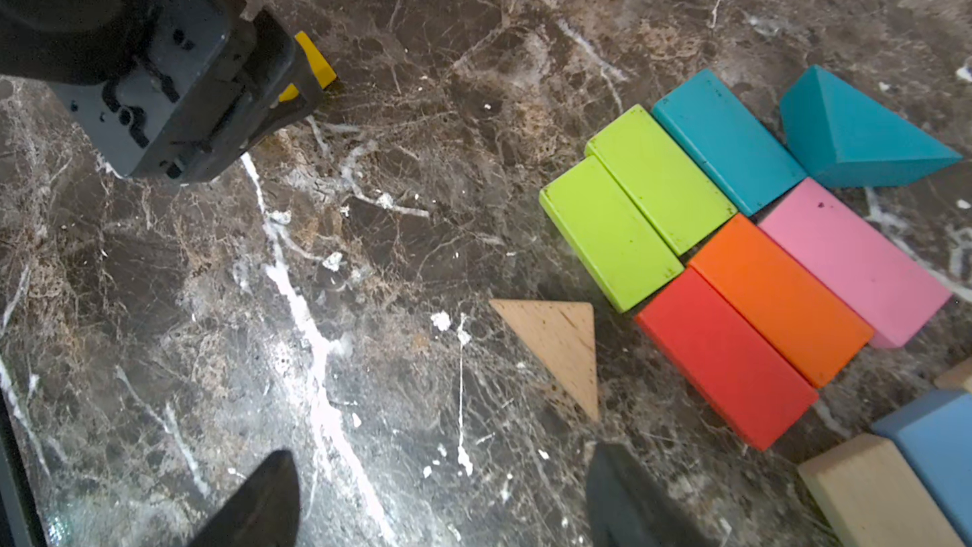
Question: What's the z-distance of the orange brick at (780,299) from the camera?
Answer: 0.17 m.

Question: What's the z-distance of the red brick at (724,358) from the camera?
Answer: 0.17 m.

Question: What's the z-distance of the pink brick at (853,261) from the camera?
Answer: 0.17 m.

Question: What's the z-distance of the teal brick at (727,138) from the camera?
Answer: 0.19 m.

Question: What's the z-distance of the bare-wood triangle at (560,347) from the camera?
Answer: 0.17 m.

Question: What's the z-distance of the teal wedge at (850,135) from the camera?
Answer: 0.17 m.

